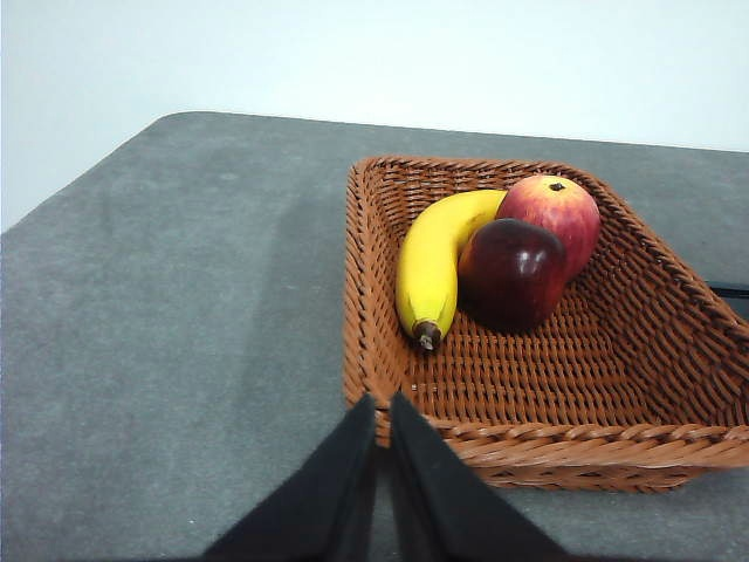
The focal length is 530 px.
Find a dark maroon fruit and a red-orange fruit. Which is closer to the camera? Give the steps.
Dark maroon fruit: at (512, 272), depth ≈ 30.1 cm
Red-orange fruit: at (555, 210), depth ≈ 33.8 cm
Depths: 30.1 < 33.8
Closer to the camera: dark maroon fruit
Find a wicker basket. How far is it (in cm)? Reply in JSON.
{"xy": [584, 440], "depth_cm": 19.6}
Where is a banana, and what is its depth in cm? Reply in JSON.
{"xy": [435, 260], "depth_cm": 31.9}
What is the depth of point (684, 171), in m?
0.643
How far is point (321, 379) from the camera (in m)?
0.298
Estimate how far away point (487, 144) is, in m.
0.683
